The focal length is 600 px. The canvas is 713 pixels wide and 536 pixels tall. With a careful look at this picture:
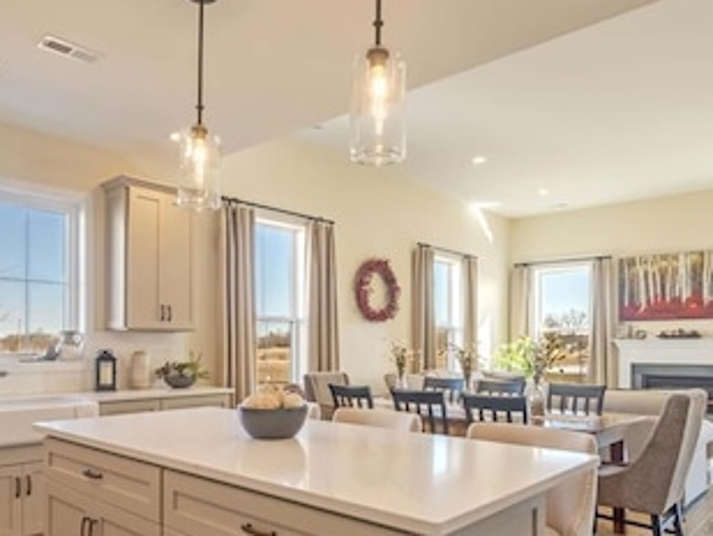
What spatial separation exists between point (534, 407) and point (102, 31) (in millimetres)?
3361

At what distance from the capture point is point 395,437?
7.22 ft

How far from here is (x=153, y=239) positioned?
4.44 meters

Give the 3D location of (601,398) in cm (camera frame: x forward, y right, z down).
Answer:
(382, 155, 86)

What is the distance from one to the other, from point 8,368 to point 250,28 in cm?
275

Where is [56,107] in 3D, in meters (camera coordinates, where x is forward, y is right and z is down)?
(3.81, -1.88, -0.97)

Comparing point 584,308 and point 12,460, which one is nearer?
point 12,460

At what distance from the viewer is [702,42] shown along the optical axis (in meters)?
4.20

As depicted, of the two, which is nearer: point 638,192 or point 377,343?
point 377,343

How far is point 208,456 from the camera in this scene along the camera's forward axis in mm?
1753

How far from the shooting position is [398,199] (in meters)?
7.44

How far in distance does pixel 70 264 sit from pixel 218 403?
1508mm

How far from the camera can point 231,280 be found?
5.16 metres

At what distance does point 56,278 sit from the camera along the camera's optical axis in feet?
14.2

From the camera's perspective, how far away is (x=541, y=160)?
6735 mm

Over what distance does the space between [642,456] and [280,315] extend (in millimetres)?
3476

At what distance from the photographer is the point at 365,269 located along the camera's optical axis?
6.82 metres

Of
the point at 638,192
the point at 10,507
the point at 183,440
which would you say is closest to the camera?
the point at 183,440

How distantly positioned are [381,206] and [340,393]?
3.07 meters

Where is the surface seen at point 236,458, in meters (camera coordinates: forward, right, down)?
(1.73, -0.37, 0.58)

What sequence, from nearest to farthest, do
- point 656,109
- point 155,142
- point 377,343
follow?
1. point 155,142
2. point 656,109
3. point 377,343

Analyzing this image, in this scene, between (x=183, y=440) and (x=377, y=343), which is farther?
(x=377, y=343)

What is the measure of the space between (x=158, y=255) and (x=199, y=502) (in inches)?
122
